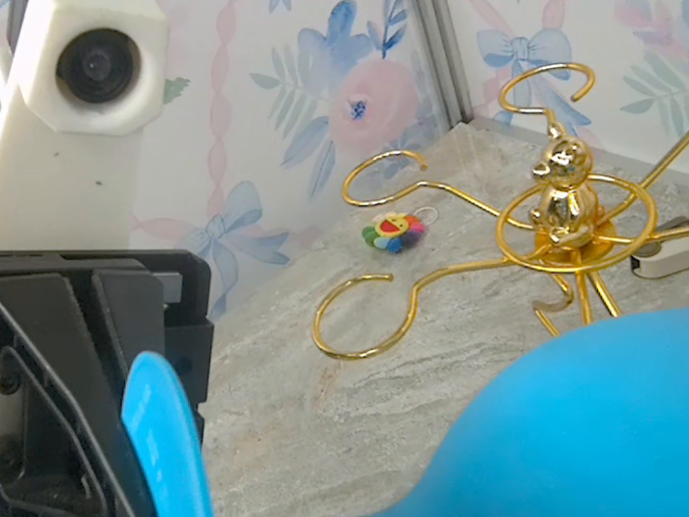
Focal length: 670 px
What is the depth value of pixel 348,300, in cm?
about 79.8 cm

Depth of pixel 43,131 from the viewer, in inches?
about 6.5 in

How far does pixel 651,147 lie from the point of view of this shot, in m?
about 0.820 m

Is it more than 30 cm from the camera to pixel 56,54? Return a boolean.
false

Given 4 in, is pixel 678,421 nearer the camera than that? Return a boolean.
false

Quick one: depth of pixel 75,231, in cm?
about 19.0 cm

